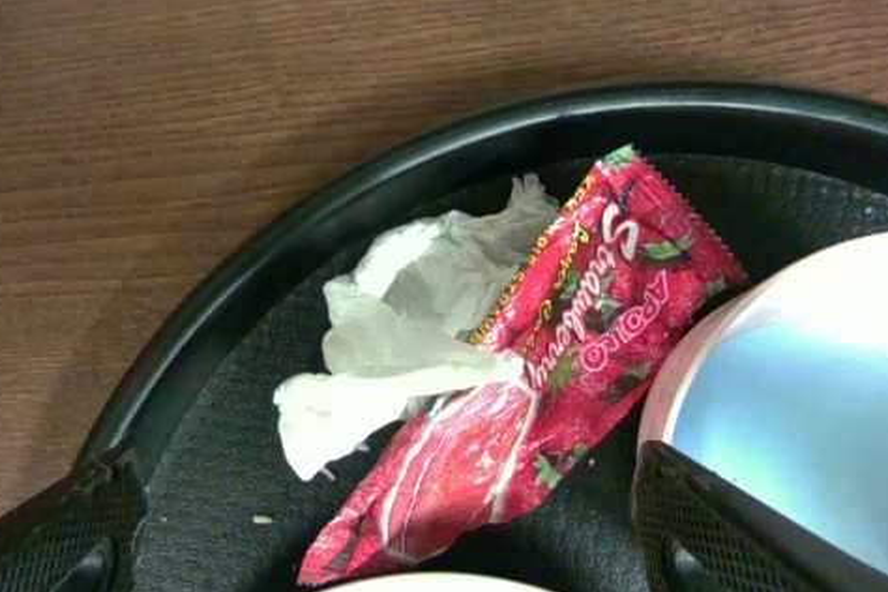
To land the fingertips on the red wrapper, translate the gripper 6.2 cm to the right, 0.1 cm up and 7.2 cm forward.
